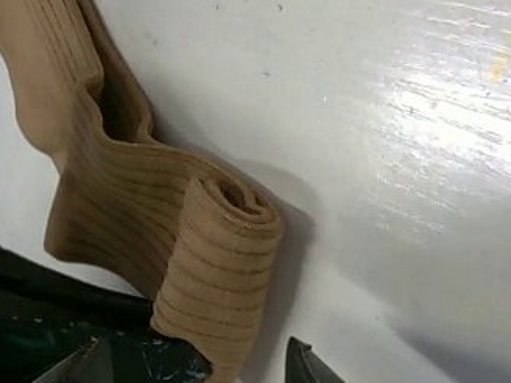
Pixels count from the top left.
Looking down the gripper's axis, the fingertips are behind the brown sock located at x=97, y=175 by 8.7 cm.
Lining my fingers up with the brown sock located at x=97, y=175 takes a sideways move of 3.8 cm left.
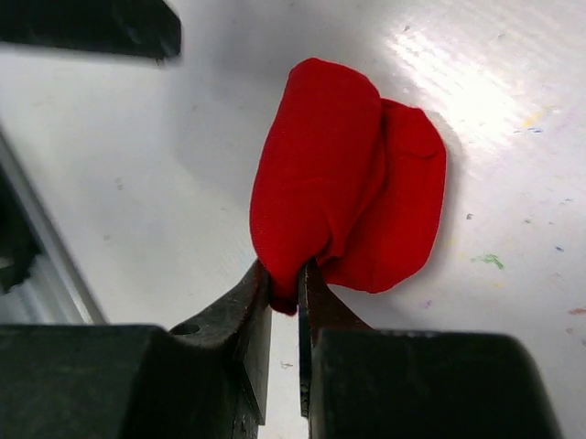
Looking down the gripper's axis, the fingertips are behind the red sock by 0.6 cm.
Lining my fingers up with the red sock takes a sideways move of 2.0 cm right.
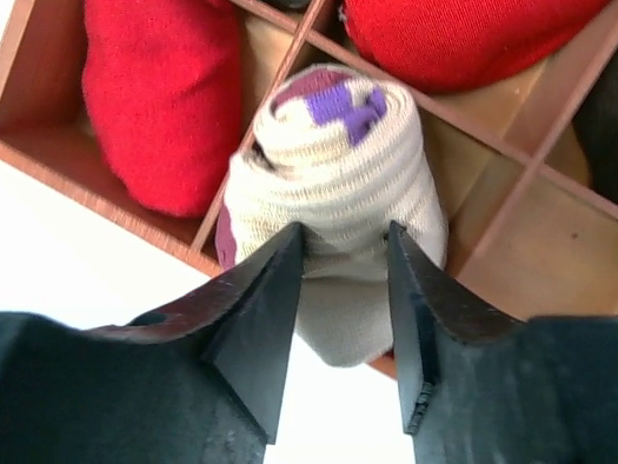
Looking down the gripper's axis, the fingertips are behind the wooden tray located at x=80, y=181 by 2.0 cm.
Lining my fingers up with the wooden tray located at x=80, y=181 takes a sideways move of 9.3 cm left.
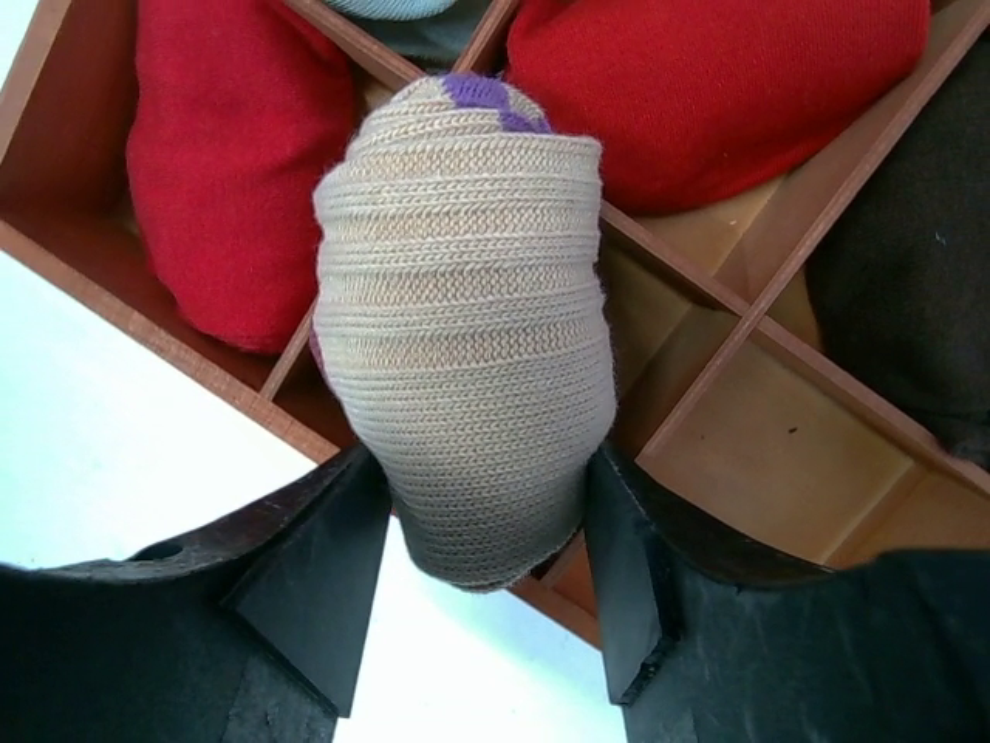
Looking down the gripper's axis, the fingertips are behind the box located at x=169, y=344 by 1.8 cm.
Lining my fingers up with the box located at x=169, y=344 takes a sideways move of 7.8 cm left.
